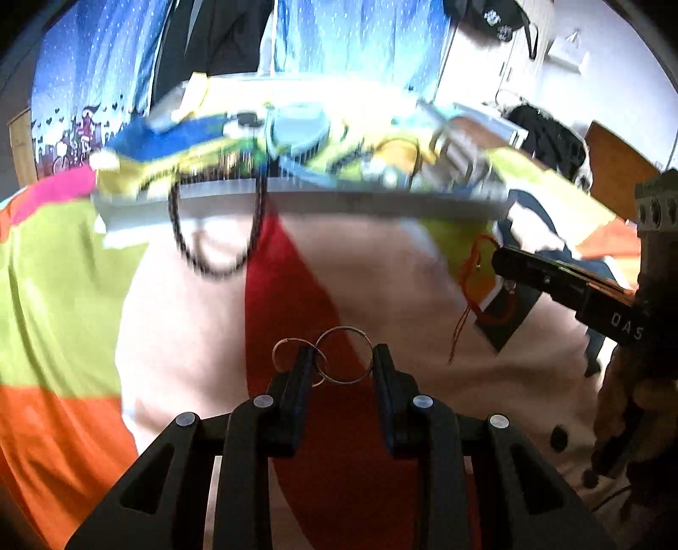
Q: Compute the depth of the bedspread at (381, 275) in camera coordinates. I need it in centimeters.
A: around 18.4 centimeters
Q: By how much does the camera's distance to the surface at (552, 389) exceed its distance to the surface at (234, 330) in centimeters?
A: around 2.3 centimeters
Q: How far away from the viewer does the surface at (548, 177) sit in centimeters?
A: around 41.8 centimeters
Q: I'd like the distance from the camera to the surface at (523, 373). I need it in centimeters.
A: around 17.0 centimeters
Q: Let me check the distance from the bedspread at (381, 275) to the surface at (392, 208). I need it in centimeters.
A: around 4.9 centimeters
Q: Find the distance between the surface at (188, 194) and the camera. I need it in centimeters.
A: around 12.4 centimeters
